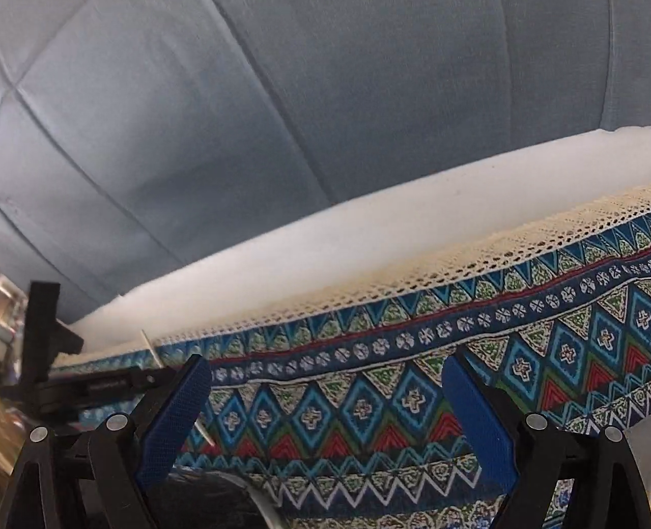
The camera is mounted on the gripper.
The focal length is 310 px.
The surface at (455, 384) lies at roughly 98 millimeters from the camera.
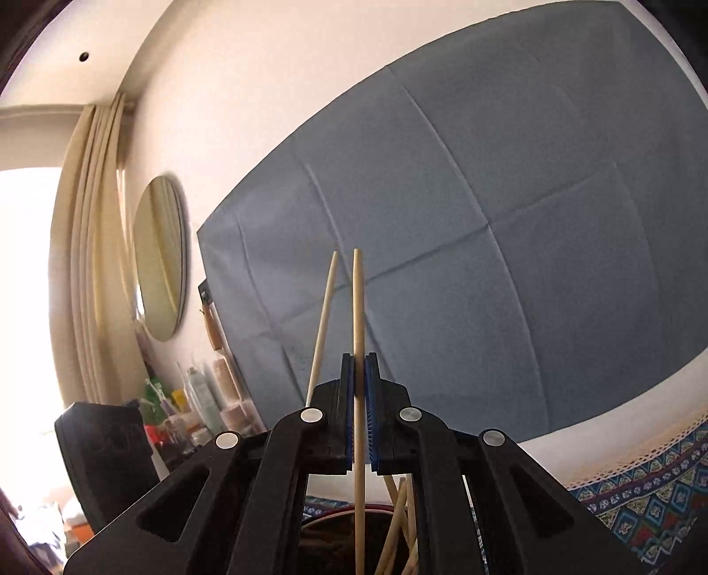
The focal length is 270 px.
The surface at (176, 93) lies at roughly 660 millimeters from the camera.
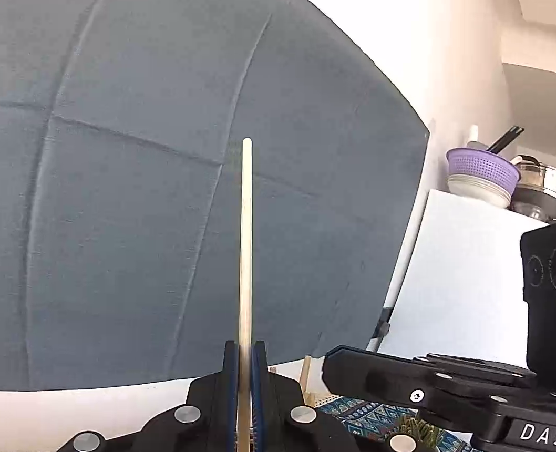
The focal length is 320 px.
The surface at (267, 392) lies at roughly 95 millimeters from the camera.
